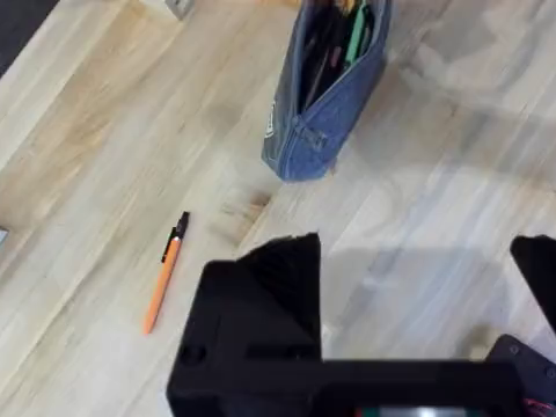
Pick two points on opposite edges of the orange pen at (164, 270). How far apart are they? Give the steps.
Physical span: about 14.1 cm
Opposite edges: (144, 331), (184, 212)
Span in the image = sqrt((184 - 144)^2 + (331 - 212)^2) = 126 px
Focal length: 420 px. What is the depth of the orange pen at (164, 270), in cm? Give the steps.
Distance from the camera = focal length * physical span / span in the image = 420 * 14.1 / 126 = 47.0 cm
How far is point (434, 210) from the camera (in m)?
0.464
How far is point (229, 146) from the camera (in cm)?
50.6
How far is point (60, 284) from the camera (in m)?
0.505
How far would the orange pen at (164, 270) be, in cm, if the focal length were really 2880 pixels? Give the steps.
Distance from the camera = focal length * physical span / span in the image = 2880 * 14.1 / 126 = 322.3 cm
